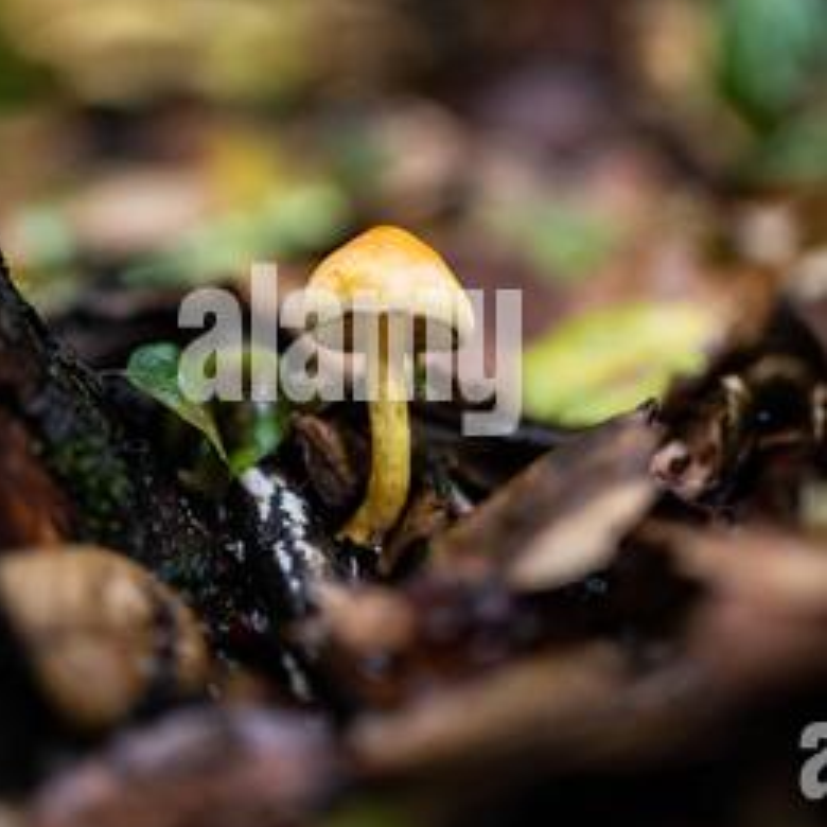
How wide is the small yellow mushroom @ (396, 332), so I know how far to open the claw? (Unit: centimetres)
2.3 centimetres.
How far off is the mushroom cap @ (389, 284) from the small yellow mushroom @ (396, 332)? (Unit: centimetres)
1.6 centimetres.
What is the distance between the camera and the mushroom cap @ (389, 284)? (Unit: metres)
0.358 metres.
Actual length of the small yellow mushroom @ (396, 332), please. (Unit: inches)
1.9 inches.
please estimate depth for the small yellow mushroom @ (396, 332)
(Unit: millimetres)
372 millimetres.
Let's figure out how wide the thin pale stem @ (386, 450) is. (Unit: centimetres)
0.6 centimetres.
